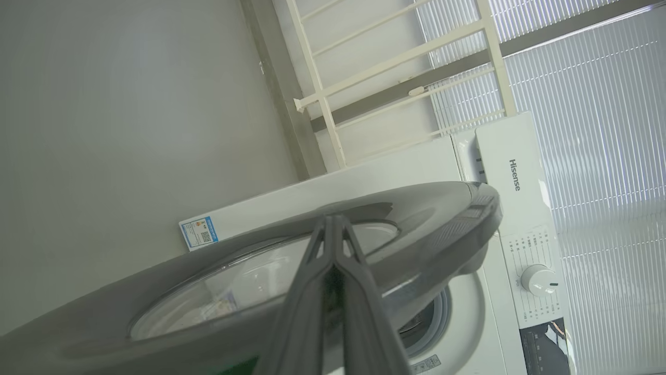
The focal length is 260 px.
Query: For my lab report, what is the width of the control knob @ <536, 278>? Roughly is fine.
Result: I'd put it at 6 centimeters.
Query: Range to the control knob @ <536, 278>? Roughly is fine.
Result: 45 centimeters, roughly.
